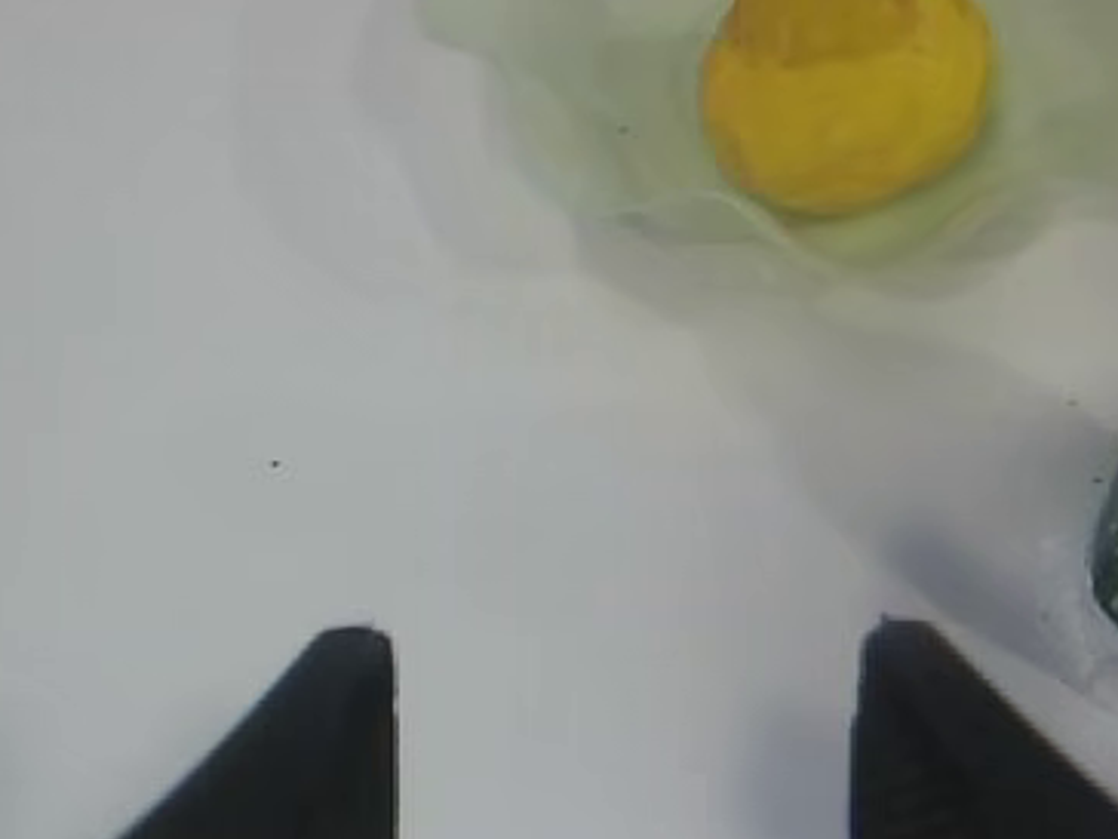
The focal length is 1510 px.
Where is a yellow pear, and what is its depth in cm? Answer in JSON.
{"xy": [849, 59], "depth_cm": 35.6}
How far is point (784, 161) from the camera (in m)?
0.37
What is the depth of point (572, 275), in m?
0.40
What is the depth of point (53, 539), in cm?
36.4
